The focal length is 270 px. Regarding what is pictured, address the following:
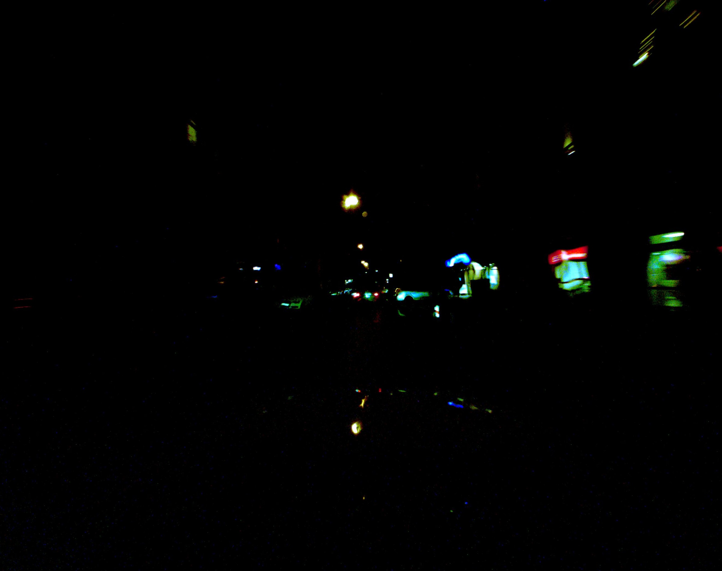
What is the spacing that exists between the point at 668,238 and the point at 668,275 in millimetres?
1359

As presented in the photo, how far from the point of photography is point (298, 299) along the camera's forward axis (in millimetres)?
17862

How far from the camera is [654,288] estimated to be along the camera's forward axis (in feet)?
33.5

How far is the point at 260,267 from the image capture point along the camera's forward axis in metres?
21.3

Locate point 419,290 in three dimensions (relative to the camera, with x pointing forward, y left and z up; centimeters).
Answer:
(2166, -431, -52)

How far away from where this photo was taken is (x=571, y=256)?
14308mm

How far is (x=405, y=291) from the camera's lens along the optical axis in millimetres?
21718

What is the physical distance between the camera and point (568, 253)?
47.6ft

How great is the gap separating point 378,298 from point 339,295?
20786mm

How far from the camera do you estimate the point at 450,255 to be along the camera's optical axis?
4184cm

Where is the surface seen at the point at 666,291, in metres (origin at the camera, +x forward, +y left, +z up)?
(10.46, -11.64, -0.28)

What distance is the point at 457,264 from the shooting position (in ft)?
107

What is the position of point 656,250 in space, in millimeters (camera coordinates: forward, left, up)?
(10106, -10868, 1245)

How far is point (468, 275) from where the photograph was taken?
26.8 metres
